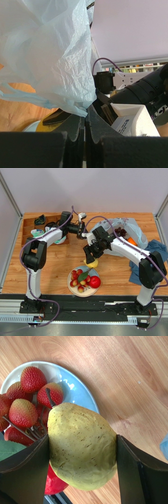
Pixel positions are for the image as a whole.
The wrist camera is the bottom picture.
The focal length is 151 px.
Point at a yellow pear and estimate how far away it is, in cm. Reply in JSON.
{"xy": [80, 441], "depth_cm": 12.4}
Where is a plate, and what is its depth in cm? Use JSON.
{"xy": [75, 388], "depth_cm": 22.9}
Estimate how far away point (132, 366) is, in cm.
19.9
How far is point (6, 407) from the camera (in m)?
0.21
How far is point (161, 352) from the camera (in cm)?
18.2
